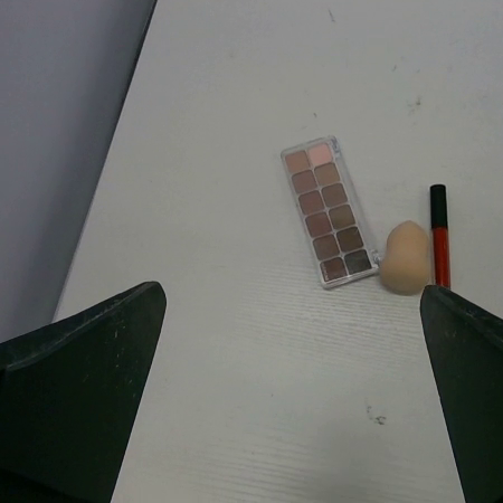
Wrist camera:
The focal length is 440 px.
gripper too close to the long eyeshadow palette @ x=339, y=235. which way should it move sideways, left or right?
left
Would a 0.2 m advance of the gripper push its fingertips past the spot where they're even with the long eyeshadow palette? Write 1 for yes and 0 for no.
1
